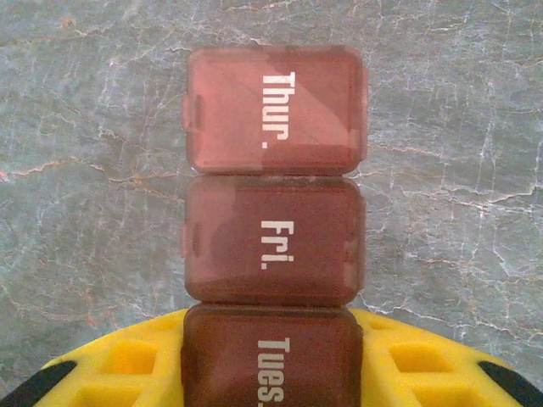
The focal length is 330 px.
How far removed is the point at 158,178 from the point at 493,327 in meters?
0.21

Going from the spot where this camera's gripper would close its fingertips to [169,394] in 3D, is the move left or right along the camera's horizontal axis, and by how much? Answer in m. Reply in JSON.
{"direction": "left", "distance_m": 0.019}

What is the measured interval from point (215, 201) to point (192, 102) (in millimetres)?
23

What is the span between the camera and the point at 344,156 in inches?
2.77

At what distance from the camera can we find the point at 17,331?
254mm

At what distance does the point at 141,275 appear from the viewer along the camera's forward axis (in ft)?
0.72

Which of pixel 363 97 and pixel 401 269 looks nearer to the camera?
pixel 363 97

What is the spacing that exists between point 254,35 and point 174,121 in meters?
0.08

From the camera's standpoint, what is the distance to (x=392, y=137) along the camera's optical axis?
0.17 metres

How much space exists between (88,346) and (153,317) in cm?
15.2

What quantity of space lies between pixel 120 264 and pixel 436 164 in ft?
0.68

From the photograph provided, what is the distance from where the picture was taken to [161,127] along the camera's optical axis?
0.23 meters

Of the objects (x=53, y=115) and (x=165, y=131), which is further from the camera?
(x=53, y=115)

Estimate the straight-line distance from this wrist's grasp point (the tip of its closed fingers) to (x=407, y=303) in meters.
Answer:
0.09

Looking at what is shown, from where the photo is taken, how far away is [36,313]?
250mm

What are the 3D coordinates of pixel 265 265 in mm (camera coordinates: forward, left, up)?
(72, 2, -14)

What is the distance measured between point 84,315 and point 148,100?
161 millimetres

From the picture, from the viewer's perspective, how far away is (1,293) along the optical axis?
0.880 ft

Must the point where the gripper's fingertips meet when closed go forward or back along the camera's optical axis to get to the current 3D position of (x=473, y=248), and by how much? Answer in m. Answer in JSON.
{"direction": "forward", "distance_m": 0.058}

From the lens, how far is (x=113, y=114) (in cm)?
25.3

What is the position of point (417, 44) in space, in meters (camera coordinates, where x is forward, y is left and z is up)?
(0.176, -0.076, 0.084)

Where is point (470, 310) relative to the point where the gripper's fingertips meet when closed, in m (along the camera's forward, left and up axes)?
(0.055, -0.088, -0.014)

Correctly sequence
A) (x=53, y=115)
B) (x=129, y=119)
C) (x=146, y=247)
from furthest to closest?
(x=53, y=115) > (x=129, y=119) > (x=146, y=247)

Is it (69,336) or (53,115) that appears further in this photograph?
(53,115)

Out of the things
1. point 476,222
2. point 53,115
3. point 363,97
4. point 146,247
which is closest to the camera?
point 363,97

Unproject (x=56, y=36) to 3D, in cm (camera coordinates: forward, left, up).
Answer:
(29.7, 19.7, 14.8)

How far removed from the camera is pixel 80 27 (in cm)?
28.6
